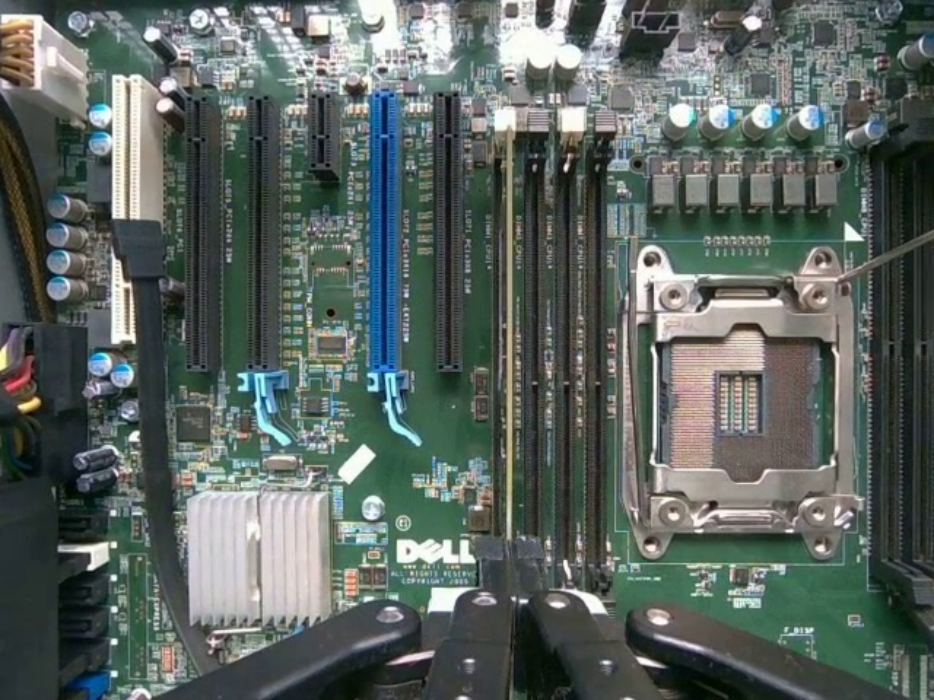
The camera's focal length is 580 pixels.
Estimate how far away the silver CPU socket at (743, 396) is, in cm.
19.0
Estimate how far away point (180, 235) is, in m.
0.197
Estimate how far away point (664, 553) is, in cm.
19.1
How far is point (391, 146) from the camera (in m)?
0.186
